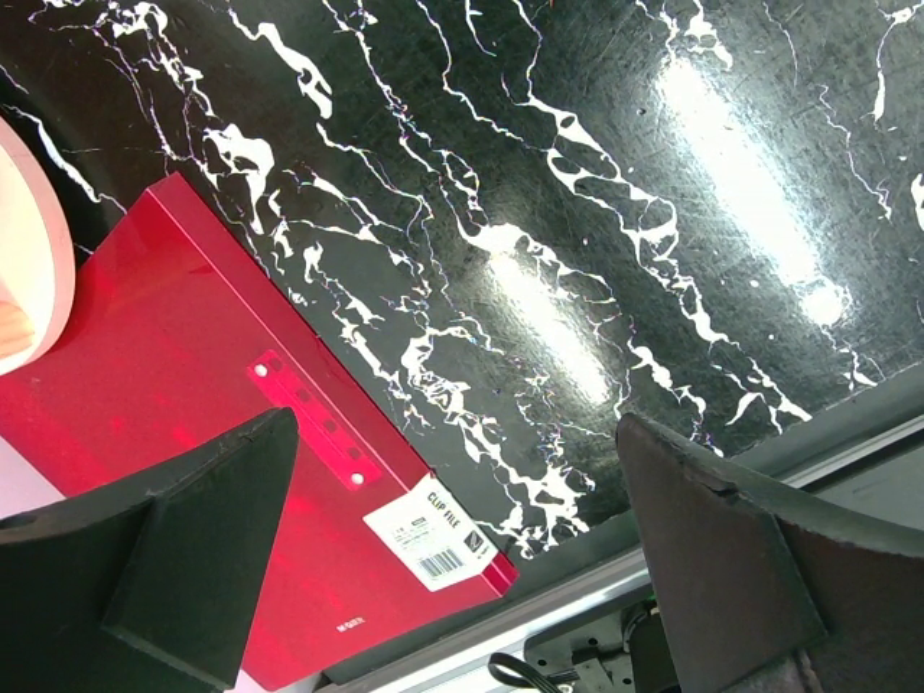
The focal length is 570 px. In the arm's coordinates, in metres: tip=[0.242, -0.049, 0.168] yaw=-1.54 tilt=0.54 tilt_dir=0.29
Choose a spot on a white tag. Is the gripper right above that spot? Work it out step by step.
White tag: pixel (425, 526)
Going straight down, the gripper lands at: (507, 288)
Offset right in the image ~ -0.045 m
Offset up in the image ~ -0.150 m
Image right, in the arm's axes = (cos(yaw), sin(yaw)) = (cos(-1.54), sin(-1.54)) = (0.031, -1.000)
Image up, in the arm's axes = (-sin(yaw), cos(yaw)) = (1.000, 0.031)
Move = offset right * image right + offset up * image up = -0.045 * (0.031, -1.000) + (-0.150) * (1.000, 0.031) = (-0.151, 0.040) m
Goal = tip + move = (0.242, -0.049) + (-0.151, 0.040) = (0.091, -0.009) m
Distance to move = sqrt((-0.151)**2 + 0.040**2) = 0.156 m
Lined up (within 0.02 m)? 0.156 >= 0.02, so no
